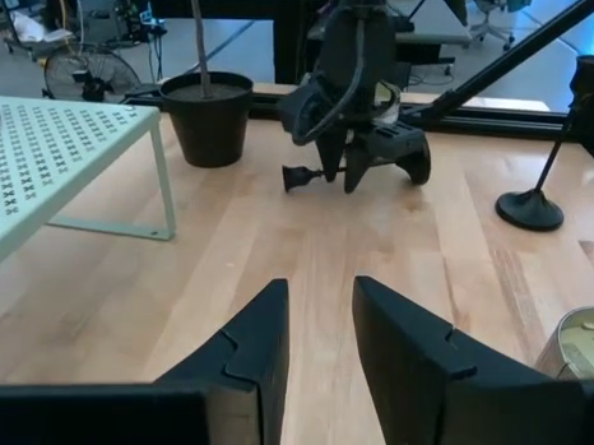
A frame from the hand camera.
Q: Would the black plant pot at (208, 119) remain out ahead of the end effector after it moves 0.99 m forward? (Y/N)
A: N
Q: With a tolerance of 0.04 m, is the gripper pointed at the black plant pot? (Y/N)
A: N
